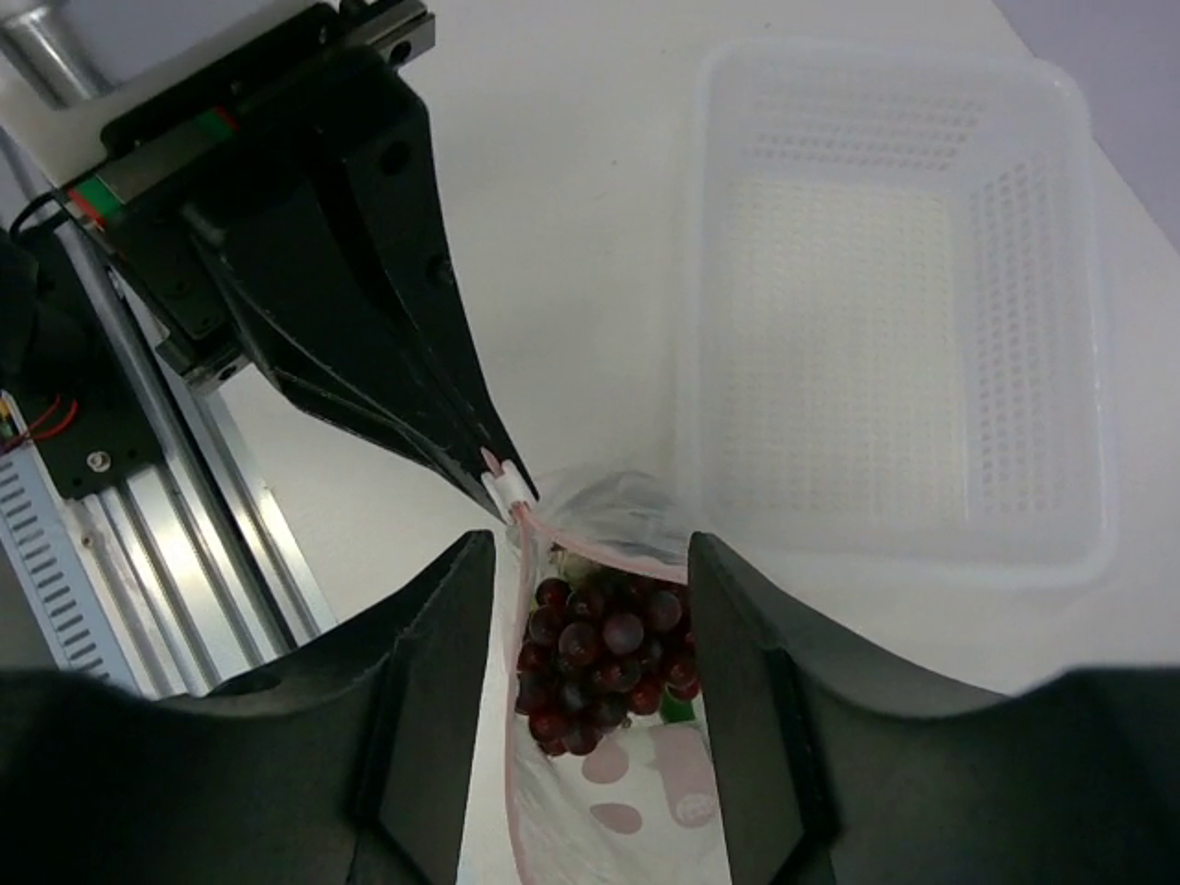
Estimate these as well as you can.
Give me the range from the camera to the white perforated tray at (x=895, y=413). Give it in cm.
52.9 centimetres

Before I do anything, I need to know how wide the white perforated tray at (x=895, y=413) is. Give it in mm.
255 millimetres

